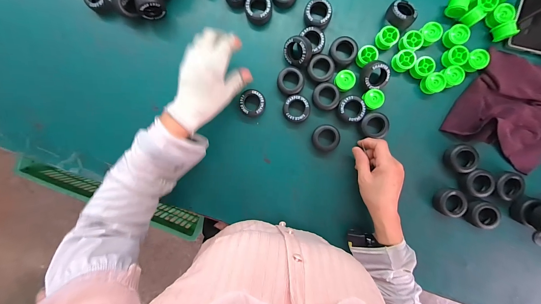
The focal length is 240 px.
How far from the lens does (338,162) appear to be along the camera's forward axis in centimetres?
44.9

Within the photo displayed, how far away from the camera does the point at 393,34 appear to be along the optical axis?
412 millimetres

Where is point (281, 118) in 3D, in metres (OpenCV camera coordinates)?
(0.020, -0.063, 0.450)

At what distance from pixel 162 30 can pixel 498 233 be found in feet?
2.363

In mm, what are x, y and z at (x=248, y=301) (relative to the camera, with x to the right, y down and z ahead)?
(-20, 134, 211)

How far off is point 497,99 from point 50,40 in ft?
2.730

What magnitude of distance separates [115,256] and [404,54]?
1.752ft

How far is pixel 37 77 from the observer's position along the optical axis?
462 mm

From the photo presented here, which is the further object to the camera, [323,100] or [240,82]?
[323,100]

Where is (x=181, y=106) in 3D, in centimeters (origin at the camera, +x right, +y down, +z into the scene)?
(-13.4, -6.8, 35.3)

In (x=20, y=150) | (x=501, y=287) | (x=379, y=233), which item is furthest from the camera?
(x=20, y=150)

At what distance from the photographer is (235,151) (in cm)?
46.3

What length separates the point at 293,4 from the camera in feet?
1.427

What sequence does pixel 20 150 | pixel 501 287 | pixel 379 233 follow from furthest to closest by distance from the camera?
pixel 20 150, pixel 501 287, pixel 379 233

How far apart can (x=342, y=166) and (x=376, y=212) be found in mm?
102

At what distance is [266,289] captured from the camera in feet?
0.807

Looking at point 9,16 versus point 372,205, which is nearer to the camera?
point 372,205

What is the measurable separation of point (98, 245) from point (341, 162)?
39.3 cm

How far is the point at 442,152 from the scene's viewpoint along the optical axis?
1.410 ft

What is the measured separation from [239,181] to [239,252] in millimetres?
191

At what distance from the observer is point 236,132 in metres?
0.458

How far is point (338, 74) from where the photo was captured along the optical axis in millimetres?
423

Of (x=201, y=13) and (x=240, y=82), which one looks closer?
(x=240, y=82)
